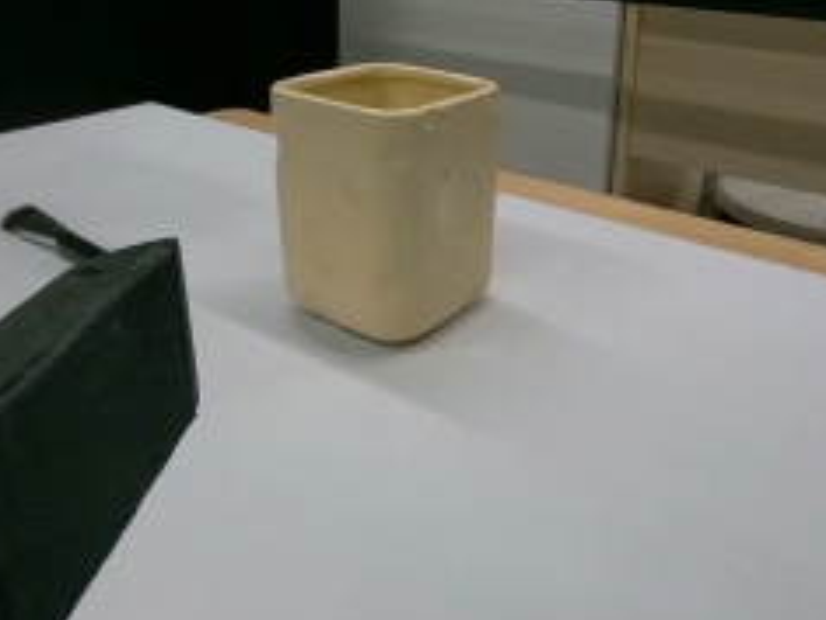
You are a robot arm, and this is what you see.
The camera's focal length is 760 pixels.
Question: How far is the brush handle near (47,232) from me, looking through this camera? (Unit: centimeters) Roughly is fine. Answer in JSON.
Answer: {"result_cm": 43}

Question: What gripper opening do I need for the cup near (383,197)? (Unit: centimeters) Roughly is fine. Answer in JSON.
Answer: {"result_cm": 10}

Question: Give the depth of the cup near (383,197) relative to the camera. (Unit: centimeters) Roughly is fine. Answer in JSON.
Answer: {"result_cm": 31}

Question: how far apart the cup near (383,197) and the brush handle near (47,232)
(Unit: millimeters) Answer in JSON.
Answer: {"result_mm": 238}

